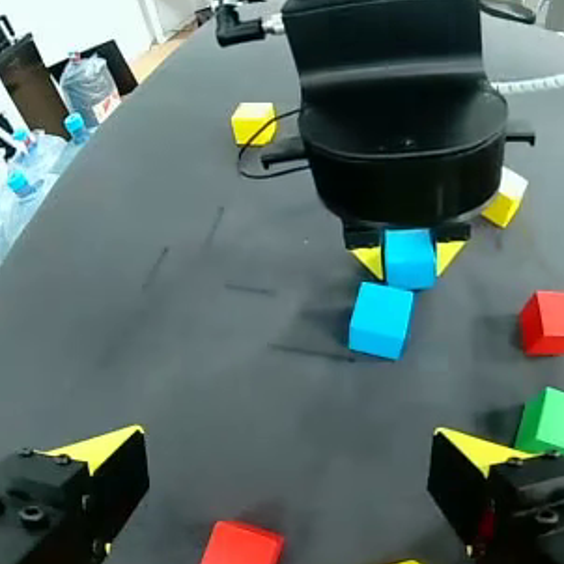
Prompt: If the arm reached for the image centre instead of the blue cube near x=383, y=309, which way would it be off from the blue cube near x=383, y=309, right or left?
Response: Left

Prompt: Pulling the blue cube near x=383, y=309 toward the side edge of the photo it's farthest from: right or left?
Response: Left

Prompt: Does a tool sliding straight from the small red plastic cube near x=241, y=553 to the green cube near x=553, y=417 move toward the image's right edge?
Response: Yes

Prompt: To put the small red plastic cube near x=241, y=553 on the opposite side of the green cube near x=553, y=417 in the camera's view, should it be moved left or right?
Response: Right

